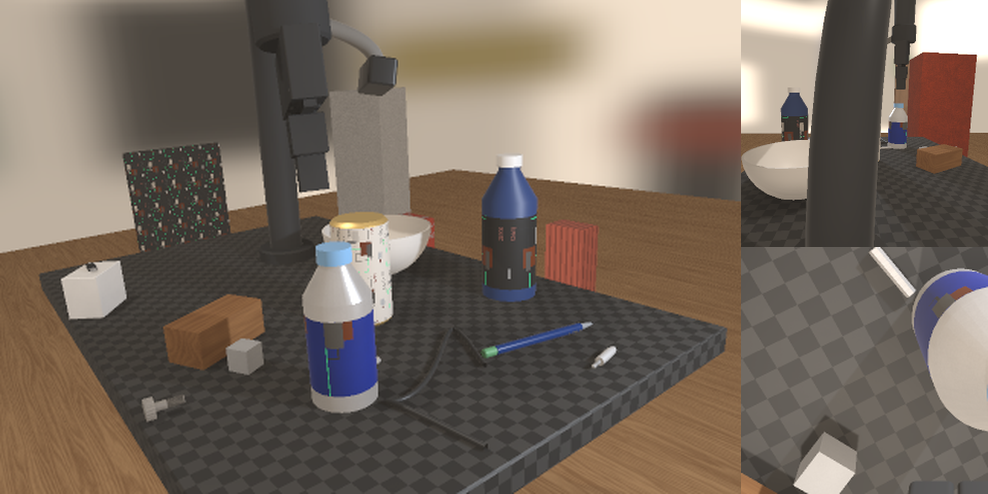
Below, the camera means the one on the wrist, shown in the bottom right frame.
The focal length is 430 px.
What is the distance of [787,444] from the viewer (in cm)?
28.7

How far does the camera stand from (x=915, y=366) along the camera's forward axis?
27.0 cm

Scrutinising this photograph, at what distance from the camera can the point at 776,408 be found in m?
0.28

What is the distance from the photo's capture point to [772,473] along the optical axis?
0.964ft

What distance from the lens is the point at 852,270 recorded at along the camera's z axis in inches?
9.94

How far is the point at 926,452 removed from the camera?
28.8cm

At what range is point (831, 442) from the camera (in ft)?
0.91

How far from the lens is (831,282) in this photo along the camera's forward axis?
25.5 cm
